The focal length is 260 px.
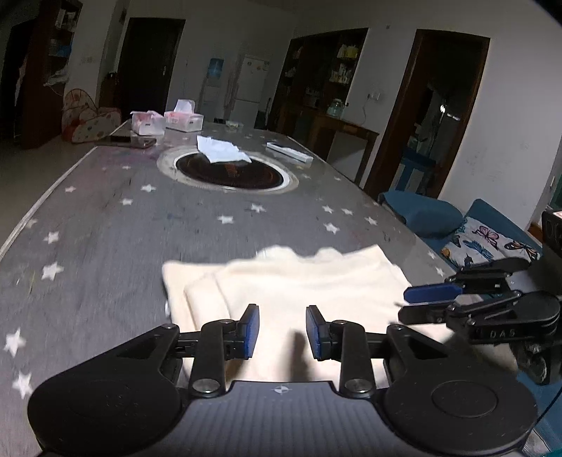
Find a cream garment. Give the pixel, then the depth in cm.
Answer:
(299, 281), 25.0 cm

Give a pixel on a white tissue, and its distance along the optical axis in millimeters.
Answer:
[221,151], 620 millimeters

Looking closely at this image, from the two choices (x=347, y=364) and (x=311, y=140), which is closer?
(x=347, y=364)

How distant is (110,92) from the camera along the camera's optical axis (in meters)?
2.88

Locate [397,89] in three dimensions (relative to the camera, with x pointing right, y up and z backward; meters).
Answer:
(1.160, 1.593, -2.090)

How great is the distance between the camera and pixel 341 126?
2.21m

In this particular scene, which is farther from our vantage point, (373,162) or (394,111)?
(373,162)

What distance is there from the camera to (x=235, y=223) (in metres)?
0.35

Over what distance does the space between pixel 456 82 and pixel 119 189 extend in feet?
12.66

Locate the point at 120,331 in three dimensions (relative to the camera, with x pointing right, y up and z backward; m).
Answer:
(-0.126, -0.065, -0.167)

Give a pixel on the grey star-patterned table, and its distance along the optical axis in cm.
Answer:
(116, 225), 27.3 cm

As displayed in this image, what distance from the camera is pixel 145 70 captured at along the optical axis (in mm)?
3311

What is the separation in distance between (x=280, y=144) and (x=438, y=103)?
3563 millimetres

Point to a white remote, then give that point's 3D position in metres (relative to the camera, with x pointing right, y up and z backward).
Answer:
(290, 152), at (0.023, 0.289, -0.760)

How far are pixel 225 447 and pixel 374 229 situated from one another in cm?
46.8

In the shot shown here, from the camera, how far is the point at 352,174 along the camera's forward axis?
282.3 centimetres

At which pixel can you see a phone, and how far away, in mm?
[126, 141], 547 mm

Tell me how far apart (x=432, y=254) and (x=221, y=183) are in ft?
1.39

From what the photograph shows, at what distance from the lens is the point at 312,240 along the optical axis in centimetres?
36.1

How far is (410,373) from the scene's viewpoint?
6.1 cm

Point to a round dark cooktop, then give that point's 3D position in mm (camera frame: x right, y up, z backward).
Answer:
[228, 172], at (-112, 155, -522)

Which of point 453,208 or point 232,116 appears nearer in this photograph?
point 453,208

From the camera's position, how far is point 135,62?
10.322ft
